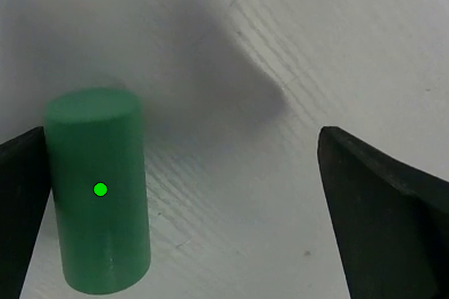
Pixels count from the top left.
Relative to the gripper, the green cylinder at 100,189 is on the left.
